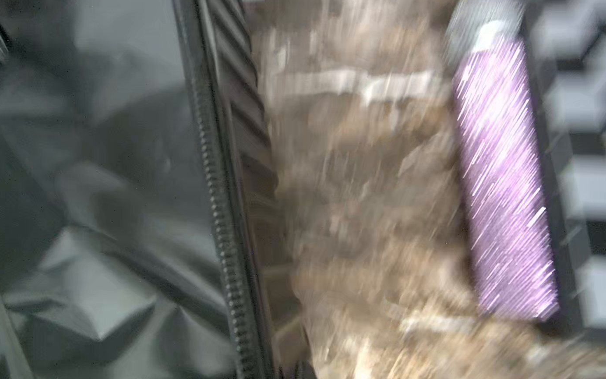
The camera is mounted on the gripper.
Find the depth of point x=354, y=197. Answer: Point x=354, y=197 sits about 0.258 m away.
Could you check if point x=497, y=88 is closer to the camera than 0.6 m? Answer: yes
